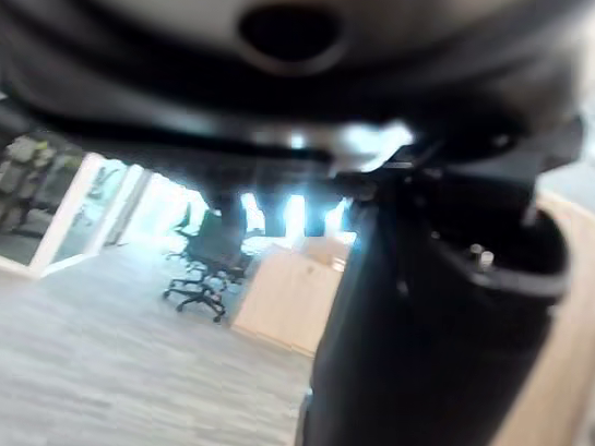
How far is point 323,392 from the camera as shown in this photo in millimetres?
67

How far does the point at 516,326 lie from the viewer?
0.04 meters

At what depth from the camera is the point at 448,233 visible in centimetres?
5.6

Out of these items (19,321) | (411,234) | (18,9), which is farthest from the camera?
(19,321)

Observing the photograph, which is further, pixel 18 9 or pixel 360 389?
pixel 360 389

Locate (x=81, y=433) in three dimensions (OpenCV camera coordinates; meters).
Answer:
(-0.695, 0.676, 1.003)

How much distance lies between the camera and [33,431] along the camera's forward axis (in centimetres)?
93.5

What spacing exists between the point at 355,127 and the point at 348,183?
1.5 cm

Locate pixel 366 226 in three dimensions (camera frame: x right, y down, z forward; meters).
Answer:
(0.013, 0.001, 0.064)

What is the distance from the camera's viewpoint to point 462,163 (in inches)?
2.09

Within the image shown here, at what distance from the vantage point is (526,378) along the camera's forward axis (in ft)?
0.17

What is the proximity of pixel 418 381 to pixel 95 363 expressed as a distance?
1722 millimetres

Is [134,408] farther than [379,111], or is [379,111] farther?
[134,408]

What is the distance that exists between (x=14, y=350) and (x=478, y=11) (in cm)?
173.1

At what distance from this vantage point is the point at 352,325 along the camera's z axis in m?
0.06

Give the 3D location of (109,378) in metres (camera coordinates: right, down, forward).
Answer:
(-0.786, 0.654, 1.331)

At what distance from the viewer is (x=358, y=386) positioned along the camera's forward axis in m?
0.06

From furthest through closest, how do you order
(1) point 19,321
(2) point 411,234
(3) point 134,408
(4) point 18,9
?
(1) point 19,321, (3) point 134,408, (2) point 411,234, (4) point 18,9

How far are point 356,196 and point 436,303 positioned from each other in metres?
0.03

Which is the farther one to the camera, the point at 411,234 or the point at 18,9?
the point at 411,234

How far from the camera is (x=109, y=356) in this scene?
150.0 cm

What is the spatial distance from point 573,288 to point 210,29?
0.41 meters

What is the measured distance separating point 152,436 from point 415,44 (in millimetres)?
1438
